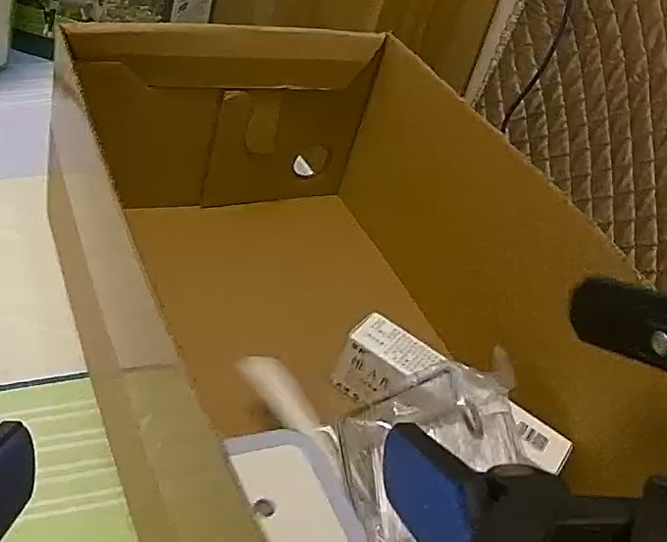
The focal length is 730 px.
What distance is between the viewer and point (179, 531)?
0.228 m

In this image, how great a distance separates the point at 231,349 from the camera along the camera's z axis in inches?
15.55

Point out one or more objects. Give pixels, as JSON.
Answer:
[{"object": "cardboard box", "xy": [87, 221]}]

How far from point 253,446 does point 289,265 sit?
0.204 metres

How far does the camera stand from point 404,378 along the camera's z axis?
0.361 metres

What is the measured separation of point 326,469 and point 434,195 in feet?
0.722

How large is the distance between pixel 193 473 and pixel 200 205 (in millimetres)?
298

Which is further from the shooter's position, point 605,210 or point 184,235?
point 605,210

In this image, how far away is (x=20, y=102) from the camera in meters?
0.524

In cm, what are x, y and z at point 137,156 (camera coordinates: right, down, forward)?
(-11.8, -7.0, 43.1)

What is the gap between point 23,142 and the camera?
48.5 centimetres

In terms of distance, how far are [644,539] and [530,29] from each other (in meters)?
0.856

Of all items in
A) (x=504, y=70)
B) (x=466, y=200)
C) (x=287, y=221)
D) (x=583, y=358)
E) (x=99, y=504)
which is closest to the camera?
(x=99, y=504)

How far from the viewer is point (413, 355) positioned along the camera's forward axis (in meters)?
0.371

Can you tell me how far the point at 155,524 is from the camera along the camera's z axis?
0.258 meters

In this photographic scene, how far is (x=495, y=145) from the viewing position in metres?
0.389

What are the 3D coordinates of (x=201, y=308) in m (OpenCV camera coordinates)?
(-0.075, 0.021, 0.413)

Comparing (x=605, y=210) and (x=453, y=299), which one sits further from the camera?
(x=605, y=210)
